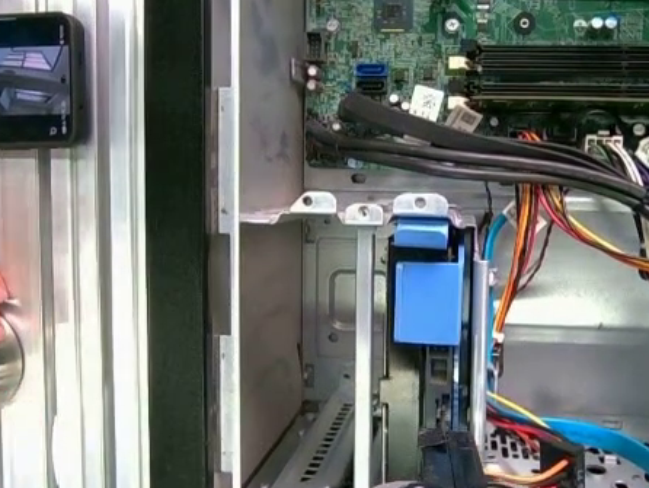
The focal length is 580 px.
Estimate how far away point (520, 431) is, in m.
0.221
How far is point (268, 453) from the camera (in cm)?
26.4
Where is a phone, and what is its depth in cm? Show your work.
Position in the image: (15, 66)
Edge pixels: (16, 15), (16, 146)
Size in pixels = 146 - 15 = 131 px
Physical size ≈ 7.8 cm
Distance from the camera = focal length · physical size / size in pixels = 580 · 7.8 / 131 = 34.5 cm
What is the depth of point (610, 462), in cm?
29.9
